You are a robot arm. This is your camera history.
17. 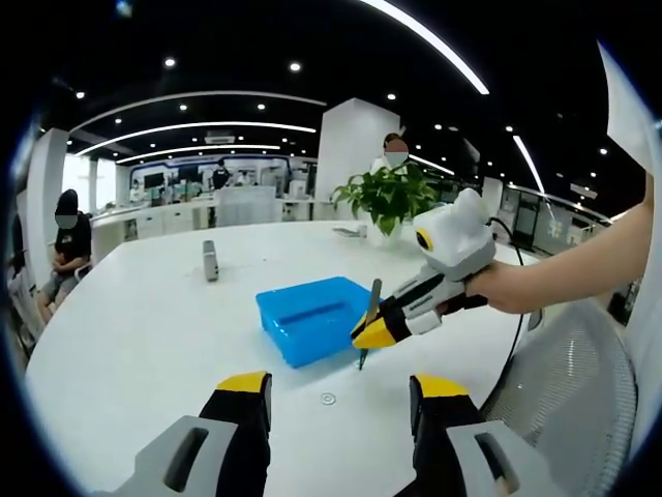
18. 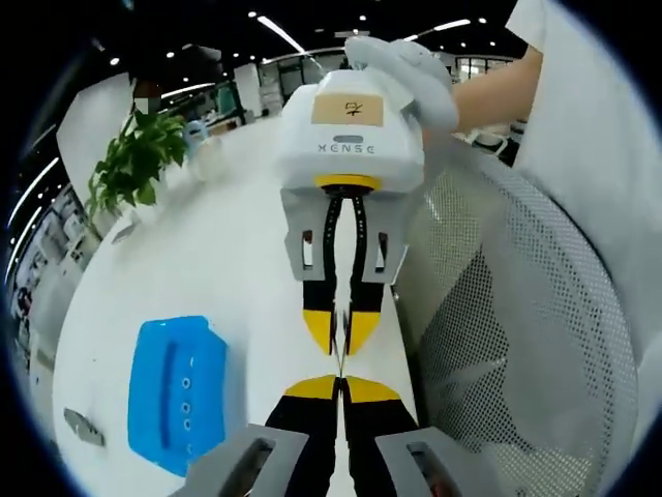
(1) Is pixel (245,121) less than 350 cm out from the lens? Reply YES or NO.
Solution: YES.
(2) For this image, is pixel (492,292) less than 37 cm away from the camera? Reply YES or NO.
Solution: YES.
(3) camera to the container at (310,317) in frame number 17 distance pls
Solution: 35.2 cm.
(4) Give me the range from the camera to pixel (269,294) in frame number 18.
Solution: 26.0 cm.
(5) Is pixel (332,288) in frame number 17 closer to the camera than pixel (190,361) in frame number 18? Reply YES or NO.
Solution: NO.
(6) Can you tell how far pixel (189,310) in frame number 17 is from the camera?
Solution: 32.3 cm.
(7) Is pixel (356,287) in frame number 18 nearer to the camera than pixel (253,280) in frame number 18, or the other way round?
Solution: Pixel (356,287) in frame number 18.
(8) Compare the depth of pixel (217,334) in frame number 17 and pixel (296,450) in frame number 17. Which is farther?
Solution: Pixel (217,334) in frame number 17.
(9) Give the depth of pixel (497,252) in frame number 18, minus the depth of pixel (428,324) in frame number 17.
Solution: -3.0 cm.
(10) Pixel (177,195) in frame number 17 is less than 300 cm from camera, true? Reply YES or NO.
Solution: NO.
